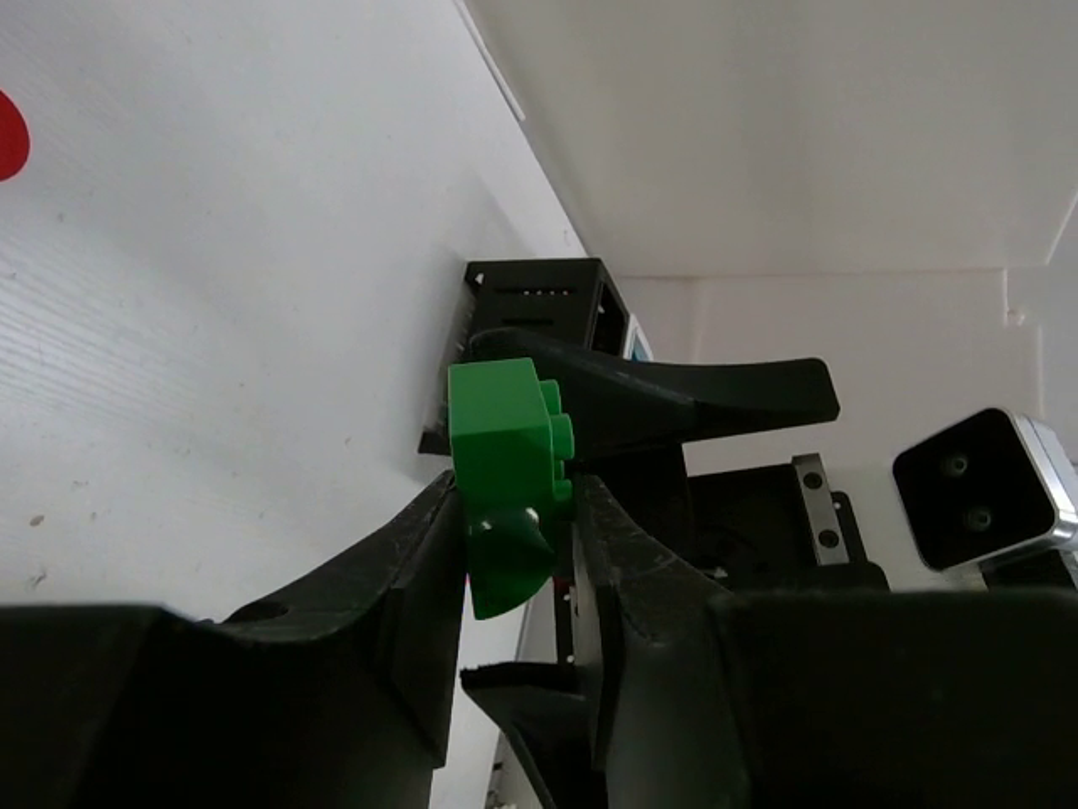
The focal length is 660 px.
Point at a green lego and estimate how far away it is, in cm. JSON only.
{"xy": [511, 430], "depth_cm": 12.6}
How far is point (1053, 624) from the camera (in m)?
0.033
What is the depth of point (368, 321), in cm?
49.2
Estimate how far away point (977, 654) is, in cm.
3.2
